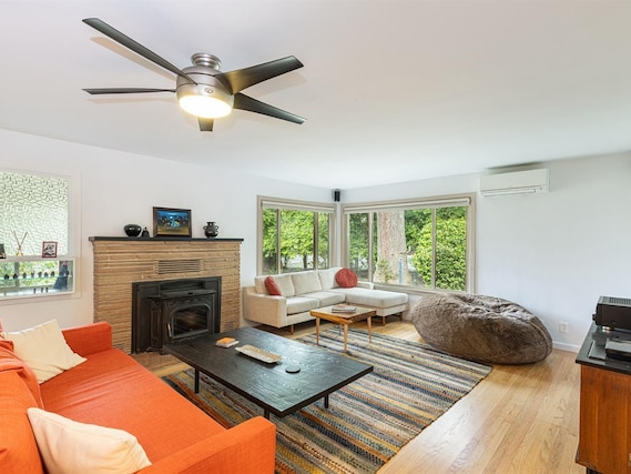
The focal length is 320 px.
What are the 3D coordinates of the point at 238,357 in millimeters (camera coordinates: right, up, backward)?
(-607, -957, -2539)

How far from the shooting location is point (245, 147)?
11.9 ft

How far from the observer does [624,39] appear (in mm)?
1642

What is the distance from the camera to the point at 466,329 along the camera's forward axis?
3619 millimetres

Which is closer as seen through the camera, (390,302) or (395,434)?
(395,434)

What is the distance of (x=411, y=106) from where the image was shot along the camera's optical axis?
8.11ft

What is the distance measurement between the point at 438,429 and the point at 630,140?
3.41m

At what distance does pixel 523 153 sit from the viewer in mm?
3826

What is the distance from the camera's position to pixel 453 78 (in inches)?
80.7

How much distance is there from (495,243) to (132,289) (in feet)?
16.0

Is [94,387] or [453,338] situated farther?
[453,338]

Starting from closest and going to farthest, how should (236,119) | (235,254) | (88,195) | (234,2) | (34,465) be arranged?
(34,465)
(234,2)
(236,119)
(88,195)
(235,254)

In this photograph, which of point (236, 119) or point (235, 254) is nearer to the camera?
point (236, 119)

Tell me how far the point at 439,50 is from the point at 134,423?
2.51 m

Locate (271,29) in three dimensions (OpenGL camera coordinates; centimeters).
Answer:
(-22, 101, -157)

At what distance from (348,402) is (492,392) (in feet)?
4.39

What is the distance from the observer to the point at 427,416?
2.49 meters

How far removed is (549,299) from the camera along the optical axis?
4211 millimetres

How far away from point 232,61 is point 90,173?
2.70 m

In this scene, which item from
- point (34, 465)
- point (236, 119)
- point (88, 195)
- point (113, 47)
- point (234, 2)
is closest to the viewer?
point (34, 465)

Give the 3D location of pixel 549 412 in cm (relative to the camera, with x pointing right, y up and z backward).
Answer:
(186, -139, -257)

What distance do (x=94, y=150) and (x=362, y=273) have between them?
15.6ft

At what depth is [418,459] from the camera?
6.66ft
